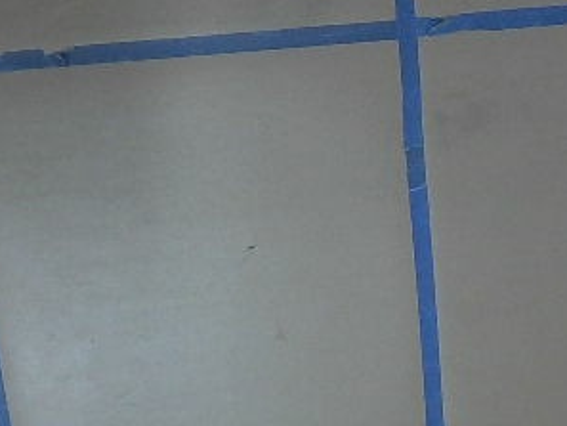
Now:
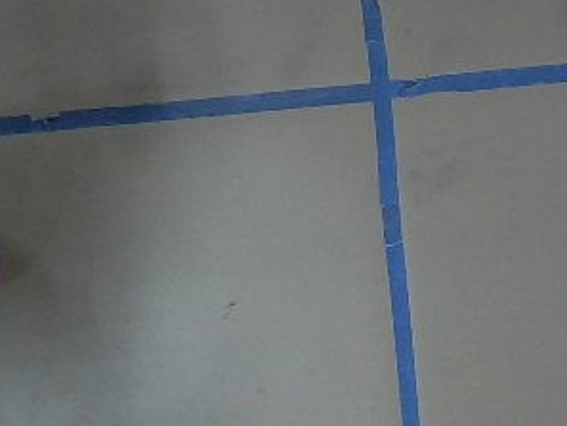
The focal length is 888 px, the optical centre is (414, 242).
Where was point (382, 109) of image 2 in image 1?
[408, 48]
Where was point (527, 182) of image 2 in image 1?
[557, 126]
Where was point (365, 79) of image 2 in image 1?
[390, 15]
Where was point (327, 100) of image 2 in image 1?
[350, 37]
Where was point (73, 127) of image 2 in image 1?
[88, 62]
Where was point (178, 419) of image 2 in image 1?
[196, 362]
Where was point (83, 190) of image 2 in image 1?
[98, 127]
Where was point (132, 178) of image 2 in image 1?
[149, 116]
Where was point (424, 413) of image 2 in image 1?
[445, 360]
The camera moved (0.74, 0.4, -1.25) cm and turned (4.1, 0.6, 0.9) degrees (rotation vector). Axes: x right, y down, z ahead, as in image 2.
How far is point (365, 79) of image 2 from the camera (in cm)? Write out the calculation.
Same point in image 1: (390, 15)
Lens distortion: small
Without the rotation = (390, 15) rotated by (-4.1, -0.6, -0.9) degrees = (378, 82)
Disparity in x = 378 − 365 = 13 px
Pixels from centre = 378 − 414 = -36 px
Depth = (focal length × move right − pixels from centre × move ahead) ÷ disparity = (888 × 0.74 − (-36) × (-1.25)) ÷ 13 = (657.12 − 45) ÷ 13 = 612.12 ÷ 13 = 47.1 cm
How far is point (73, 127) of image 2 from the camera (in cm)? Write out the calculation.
Same point in image 1: (88, 62)
Lens distortion: small
Without the rotation = (88, 62) rotated by (-4.1, -0.6, -0.9) degrees = (79, 132)
Disparity in x = 79 − 73 = 6 px, too small to triangulate
Depth by eye ≈ 47.9 cm
